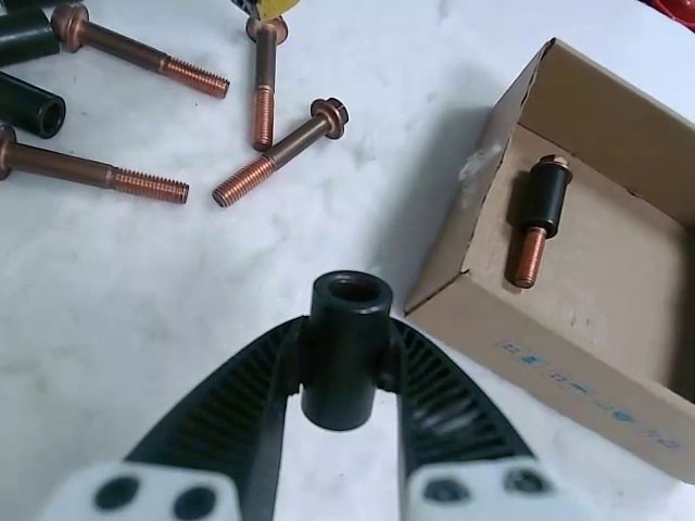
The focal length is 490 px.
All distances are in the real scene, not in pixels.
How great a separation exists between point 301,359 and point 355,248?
97mm

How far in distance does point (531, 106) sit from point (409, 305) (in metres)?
0.14

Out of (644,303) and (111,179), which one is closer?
(111,179)

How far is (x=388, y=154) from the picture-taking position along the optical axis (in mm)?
244

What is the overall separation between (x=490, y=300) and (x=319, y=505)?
0.302 feet

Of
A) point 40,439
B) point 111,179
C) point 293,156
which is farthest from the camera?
point 293,156

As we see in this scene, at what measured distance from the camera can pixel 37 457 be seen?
5.93 inches

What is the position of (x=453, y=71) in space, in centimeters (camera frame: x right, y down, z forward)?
(6.3, -10.4, 28.3)

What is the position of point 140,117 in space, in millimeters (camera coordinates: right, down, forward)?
(-86, -57, 211)

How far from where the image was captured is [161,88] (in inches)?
8.63

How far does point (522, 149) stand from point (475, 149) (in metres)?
0.03

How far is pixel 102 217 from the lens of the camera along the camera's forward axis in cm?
18.8

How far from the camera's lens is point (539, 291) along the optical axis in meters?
0.24

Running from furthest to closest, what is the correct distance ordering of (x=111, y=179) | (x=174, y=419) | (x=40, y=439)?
(x=111, y=179) > (x=40, y=439) > (x=174, y=419)

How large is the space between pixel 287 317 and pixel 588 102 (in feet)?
0.61

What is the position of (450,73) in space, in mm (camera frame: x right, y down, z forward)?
(61, -102, 281)

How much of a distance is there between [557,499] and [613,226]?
23.0 cm

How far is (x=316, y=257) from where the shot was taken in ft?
0.68

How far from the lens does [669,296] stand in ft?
0.85

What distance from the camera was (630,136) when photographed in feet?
0.84

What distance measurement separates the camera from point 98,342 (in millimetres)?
169

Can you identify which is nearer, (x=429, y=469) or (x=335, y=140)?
(x=429, y=469)

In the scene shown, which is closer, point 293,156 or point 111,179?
point 111,179
